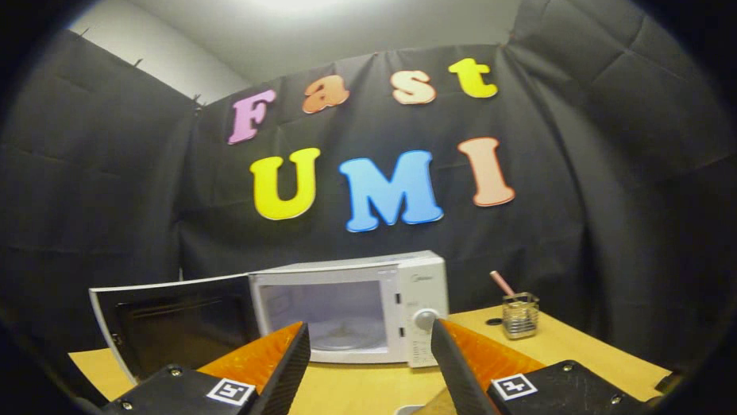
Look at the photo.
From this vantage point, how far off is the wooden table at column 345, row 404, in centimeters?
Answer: Its depth is about 30.1 centimeters.
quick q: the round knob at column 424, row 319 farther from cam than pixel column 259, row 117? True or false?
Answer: false
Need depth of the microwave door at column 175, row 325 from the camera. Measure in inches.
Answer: 11.2 inches, roughly.
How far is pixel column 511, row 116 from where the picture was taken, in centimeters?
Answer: 87.6 centimeters from the camera.
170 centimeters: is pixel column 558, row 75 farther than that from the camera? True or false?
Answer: false
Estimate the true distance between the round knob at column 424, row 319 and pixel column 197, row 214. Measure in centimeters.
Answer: Around 114.7 centimeters, point to point.
